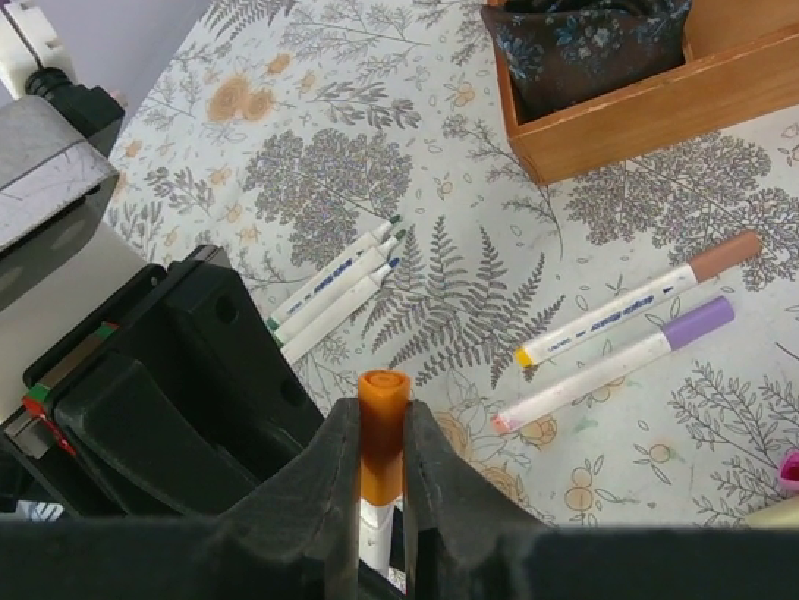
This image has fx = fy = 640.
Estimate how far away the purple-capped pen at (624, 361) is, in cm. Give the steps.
Real size ≈ 12.0 cm
Endpoints: (497, 429), (730, 305)
Apparent size = √((730 − 497)² + (429 − 305)²) = 264 px
Depth = focal length × real size / apparent size = 640 × 12.0 / 264 = 29.1 cm
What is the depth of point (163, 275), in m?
0.186
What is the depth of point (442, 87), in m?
0.418
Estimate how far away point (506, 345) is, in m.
0.339
